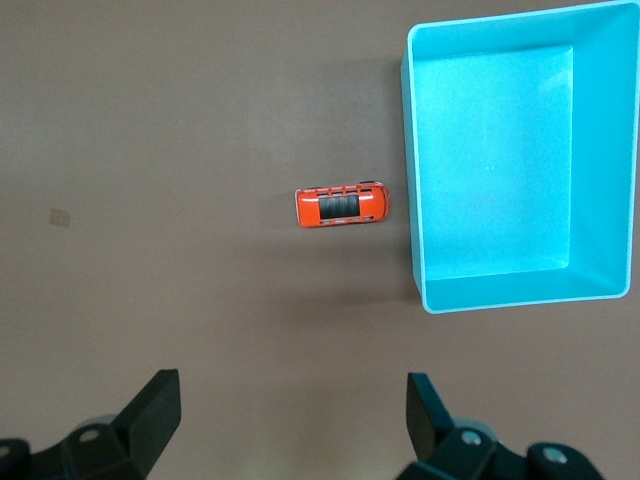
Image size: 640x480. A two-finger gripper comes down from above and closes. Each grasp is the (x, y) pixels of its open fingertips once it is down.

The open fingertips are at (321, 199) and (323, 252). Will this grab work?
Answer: No

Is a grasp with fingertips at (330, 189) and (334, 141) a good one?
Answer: No

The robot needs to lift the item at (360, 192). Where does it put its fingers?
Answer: [[340, 178], [345, 229]]

